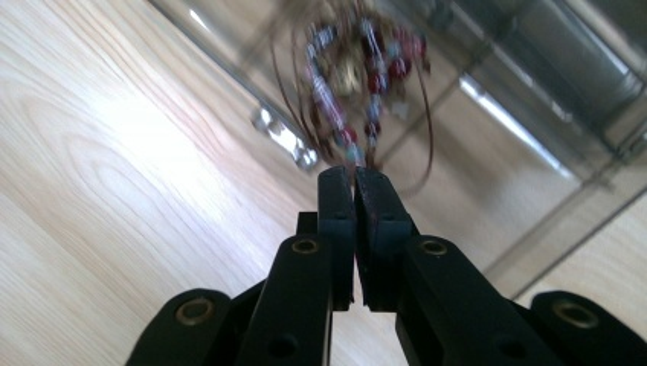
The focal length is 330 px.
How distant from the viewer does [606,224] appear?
17.7cm

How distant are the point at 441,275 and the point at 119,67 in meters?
0.190

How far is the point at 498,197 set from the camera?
177mm

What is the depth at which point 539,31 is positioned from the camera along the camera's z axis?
6.79 inches

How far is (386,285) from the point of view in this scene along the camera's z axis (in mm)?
80

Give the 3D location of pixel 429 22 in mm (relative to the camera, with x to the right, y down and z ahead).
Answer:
(56, -84, 172)

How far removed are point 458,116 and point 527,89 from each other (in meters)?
0.039

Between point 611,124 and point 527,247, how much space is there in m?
0.079

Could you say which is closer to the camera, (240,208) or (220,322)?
(220,322)

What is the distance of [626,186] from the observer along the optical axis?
6.94 inches

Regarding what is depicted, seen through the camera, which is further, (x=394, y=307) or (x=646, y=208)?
(x=646, y=208)

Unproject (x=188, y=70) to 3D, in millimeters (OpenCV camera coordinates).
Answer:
(-72, -60, 176)

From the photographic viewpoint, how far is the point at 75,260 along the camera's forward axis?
181 millimetres

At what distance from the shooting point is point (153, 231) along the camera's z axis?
0.589ft

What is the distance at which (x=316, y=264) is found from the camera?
0.067 metres

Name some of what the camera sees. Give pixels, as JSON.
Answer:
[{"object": "beaded bracelet", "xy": [357, 83]}]

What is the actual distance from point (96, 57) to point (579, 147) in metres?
0.262
